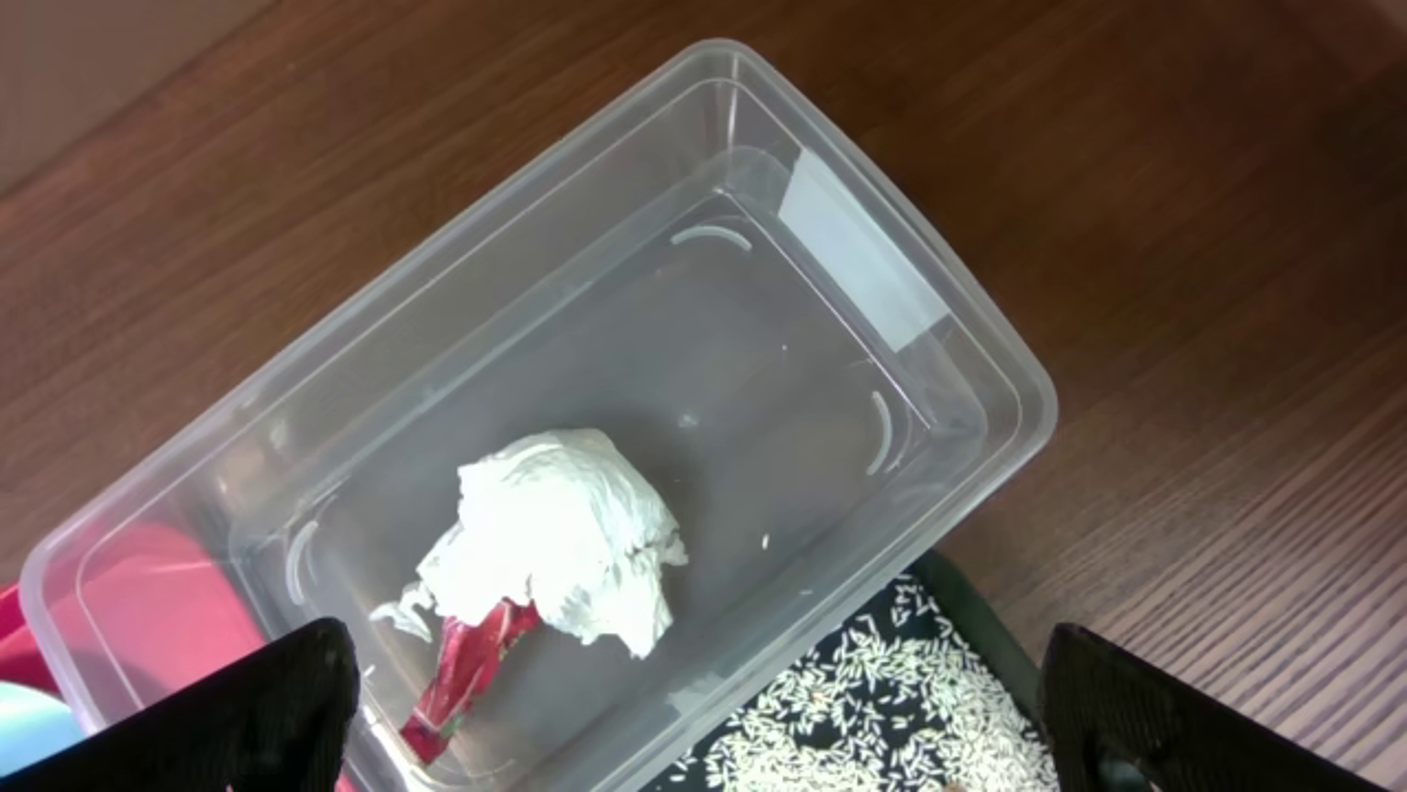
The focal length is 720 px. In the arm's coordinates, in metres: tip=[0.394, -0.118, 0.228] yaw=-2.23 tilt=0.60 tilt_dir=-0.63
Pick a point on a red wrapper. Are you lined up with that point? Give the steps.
Red wrapper: pixel (475, 645)
Going straight down, the gripper lands at: (706, 559)
Gap right in the image ≈ -0.097 m
Gap up in the image ≈ -0.036 m
Image right, in the arm's axes = (cos(yaw), sin(yaw)) = (cos(-2.23), sin(-2.23)) = (-0.612, -0.790)
Image up, in the arm's axes = (-sin(yaw), cos(yaw)) = (0.790, -0.612)
Move = gap right * image right + gap up * image up = -0.097 * (-0.612, -0.790) + (-0.036) * (0.790, -0.612) = (0.031, 0.099) m
New position = tip + move = (0.394, -0.118) + (0.031, 0.099) = (0.425, -0.019) m
Length of the move = sqrt(0.031^2 + 0.099^2) = 0.104 m
Lined up (within 0.02 m)? 0.104 >= 0.02, so no
